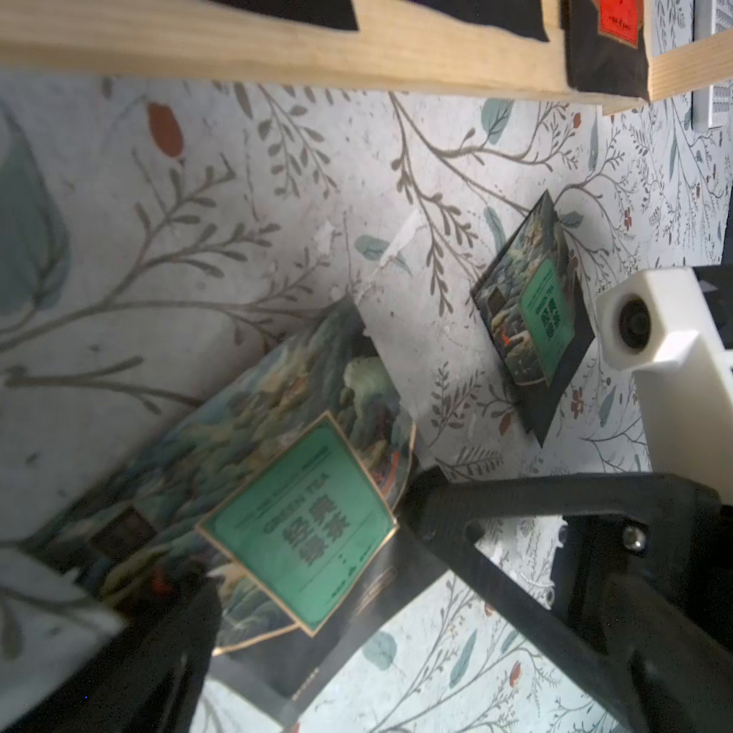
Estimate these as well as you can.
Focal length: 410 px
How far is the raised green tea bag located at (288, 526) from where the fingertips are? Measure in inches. 1.4 in.
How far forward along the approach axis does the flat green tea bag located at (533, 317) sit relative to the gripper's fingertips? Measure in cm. Roughly 11.4 cm.
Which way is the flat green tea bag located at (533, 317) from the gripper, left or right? Easy: right.
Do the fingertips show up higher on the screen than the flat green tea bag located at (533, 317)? No.
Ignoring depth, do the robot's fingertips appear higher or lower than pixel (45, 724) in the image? The robot's fingertips are higher in the image.
